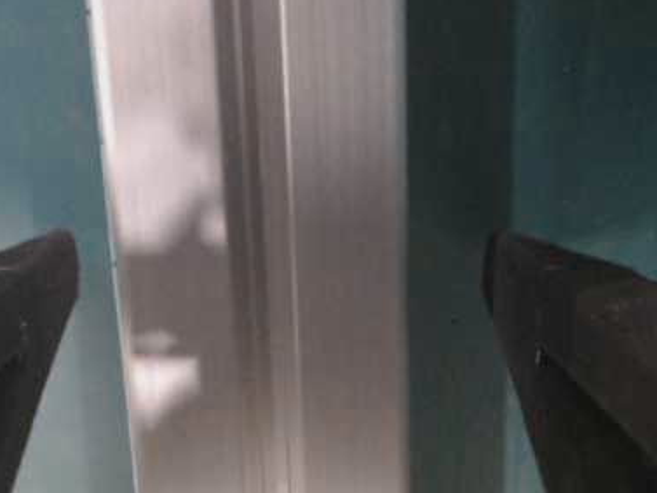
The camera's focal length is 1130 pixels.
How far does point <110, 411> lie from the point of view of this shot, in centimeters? Approx. 18.4 centimeters
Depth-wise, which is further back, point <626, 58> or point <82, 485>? Point <82, 485>
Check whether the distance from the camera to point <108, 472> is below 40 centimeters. Yes
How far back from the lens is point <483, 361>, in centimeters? Approx. 18.0 centimeters
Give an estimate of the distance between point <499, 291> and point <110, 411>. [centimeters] Approx. 6.9 centimeters
